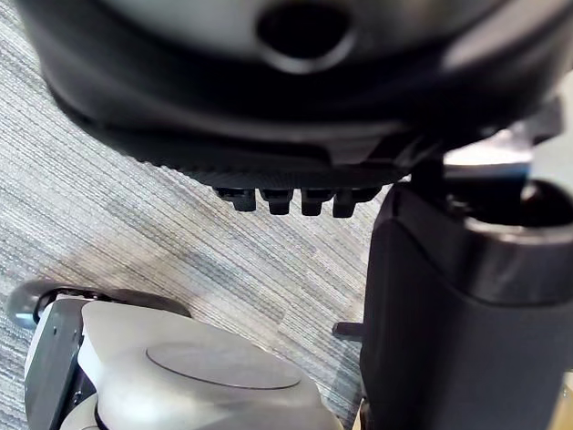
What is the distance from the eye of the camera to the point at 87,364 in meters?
0.105

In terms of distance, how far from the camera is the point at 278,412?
0.086 metres

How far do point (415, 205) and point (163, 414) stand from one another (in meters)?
0.088

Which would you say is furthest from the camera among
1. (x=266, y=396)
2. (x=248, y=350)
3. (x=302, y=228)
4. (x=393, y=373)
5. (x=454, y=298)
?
(x=302, y=228)

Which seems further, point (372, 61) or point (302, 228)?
point (302, 228)

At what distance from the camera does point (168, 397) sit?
0.081m

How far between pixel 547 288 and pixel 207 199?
42.6cm

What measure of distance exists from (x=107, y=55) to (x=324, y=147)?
0.035m

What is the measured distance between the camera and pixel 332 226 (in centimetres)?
51.5

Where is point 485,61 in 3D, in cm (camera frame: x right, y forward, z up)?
(2.7, 3.6, 2.1)

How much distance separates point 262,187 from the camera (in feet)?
0.273

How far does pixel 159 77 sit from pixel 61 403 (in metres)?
0.151

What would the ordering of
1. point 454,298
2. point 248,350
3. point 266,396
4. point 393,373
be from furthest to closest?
point 248,350 > point 266,396 > point 393,373 > point 454,298

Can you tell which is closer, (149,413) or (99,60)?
(99,60)

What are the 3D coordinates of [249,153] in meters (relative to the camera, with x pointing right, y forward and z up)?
(-0.007, 0.052, 0.012)

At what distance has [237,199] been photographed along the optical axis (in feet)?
0.380

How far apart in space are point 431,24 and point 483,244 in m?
0.029

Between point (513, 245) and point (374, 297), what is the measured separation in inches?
1.26

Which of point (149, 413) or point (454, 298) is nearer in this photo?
point (454, 298)

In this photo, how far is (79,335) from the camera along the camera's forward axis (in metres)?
0.133

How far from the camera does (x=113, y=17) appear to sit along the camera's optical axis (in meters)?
0.038

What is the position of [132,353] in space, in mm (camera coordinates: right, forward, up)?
(-59, 104, -54)

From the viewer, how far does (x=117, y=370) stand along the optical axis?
92 mm
